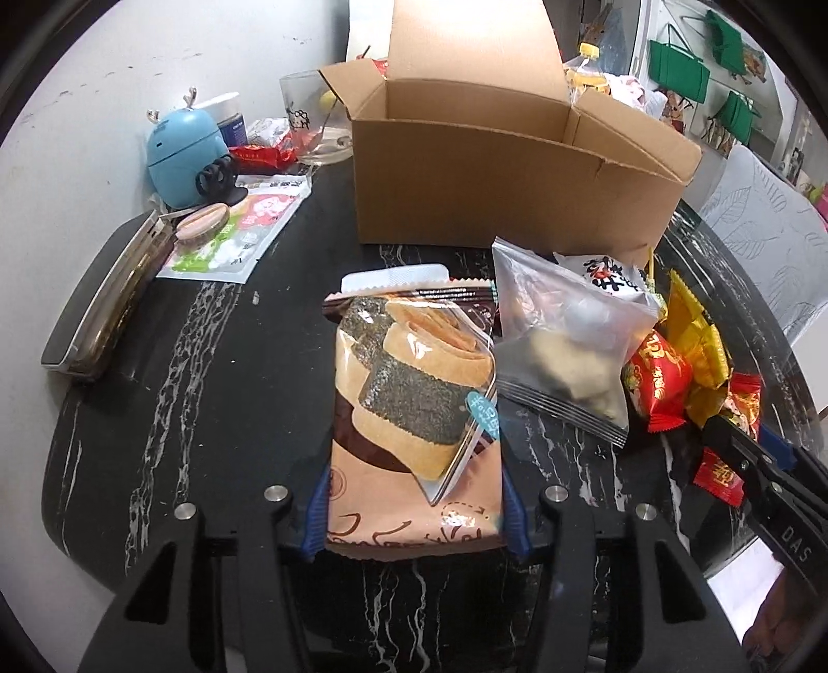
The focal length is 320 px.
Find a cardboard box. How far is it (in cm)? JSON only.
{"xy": [472, 148], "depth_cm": 14.3}
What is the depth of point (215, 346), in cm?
15.5
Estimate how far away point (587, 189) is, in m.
0.155
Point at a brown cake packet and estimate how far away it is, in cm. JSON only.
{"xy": [415, 452], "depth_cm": 9.2}
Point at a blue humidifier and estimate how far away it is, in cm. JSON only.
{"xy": [185, 141], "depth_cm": 18.6}
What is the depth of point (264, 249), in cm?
20.2
